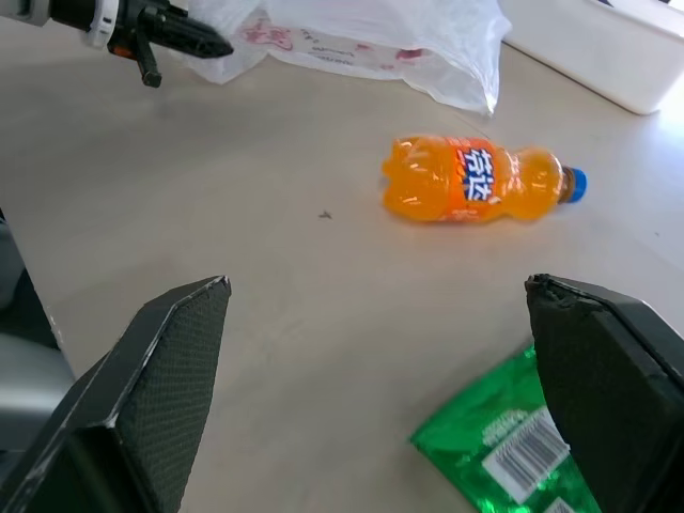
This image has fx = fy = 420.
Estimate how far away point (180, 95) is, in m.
0.376
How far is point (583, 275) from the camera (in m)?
0.301
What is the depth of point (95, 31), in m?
0.306
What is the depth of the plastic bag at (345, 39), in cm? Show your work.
Real size ≈ 26.8 cm
Edge pixels: (211, 25), (498, 57)
Size in the image = √((498 - 211)² + (57 - 25)²) = 289 px
Depth = focal length × real size / size in the image = 420 × 26.8 / 289 = 38.9 cm
